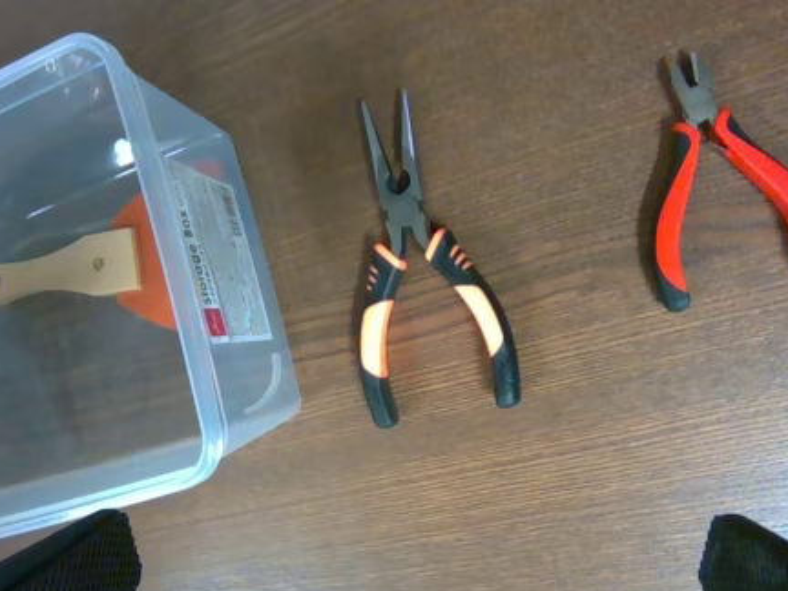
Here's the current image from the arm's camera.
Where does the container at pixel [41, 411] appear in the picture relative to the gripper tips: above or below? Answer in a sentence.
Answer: The container at pixel [41, 411] appears above the gripper tips in the picture.
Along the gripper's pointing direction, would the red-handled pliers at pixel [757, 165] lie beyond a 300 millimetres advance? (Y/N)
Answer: N
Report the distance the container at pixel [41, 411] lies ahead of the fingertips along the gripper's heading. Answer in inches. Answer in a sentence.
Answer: The forward offset of the container at pixel [41, 411] from the gripper's fingertips along the approach axis is 9.4 inches.
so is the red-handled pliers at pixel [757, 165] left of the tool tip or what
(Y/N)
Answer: N
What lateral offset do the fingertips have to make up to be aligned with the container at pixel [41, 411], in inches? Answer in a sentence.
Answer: The horizontal offset in the image from the tool tip to the container at pixel [41, 411] is 9.4 inches to the left.
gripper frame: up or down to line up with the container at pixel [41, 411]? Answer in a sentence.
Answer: In gripper coordinates, pointing straight at the container at pixel [41, 411] requires the gripper to move down.
